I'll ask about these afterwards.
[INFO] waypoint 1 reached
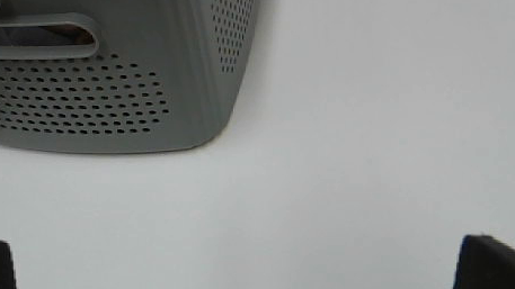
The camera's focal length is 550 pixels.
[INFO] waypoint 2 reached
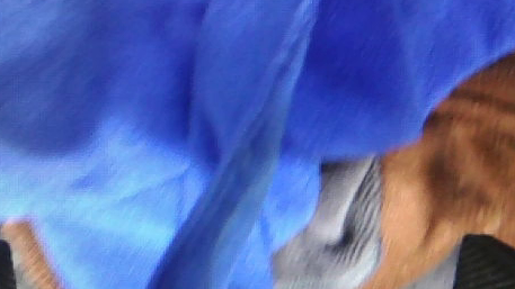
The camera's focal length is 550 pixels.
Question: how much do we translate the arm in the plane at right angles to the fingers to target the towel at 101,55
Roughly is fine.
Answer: Left 32 mm, then up 41 mm

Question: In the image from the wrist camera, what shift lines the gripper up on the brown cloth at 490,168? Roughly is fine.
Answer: Right 73 mm, then up 6 mm

